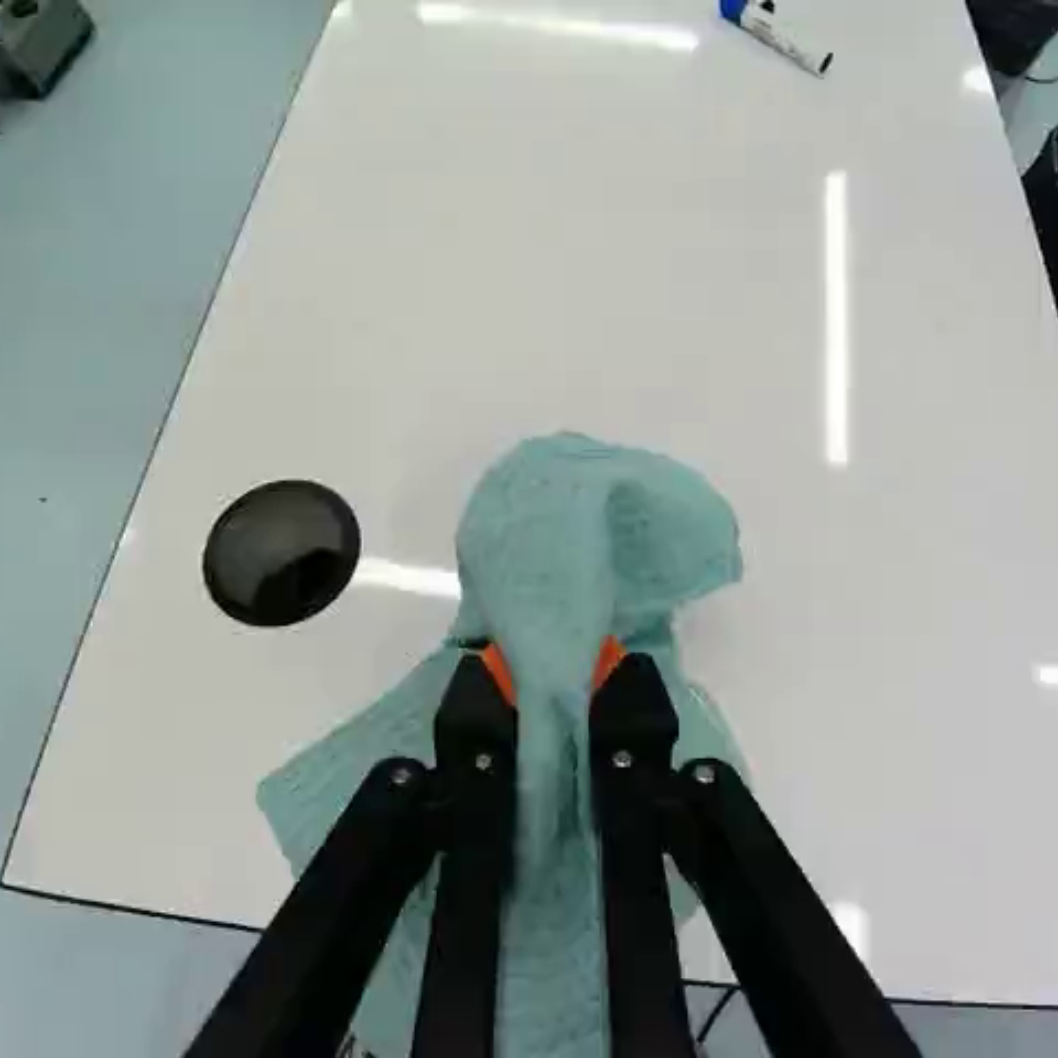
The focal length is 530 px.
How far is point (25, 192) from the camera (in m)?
1.39
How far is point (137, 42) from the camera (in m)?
1.59
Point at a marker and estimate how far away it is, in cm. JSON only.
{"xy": [776, 36], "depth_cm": 44.8}
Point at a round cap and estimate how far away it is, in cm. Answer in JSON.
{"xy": [281, 552], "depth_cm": 30.5}
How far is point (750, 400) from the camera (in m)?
0.35
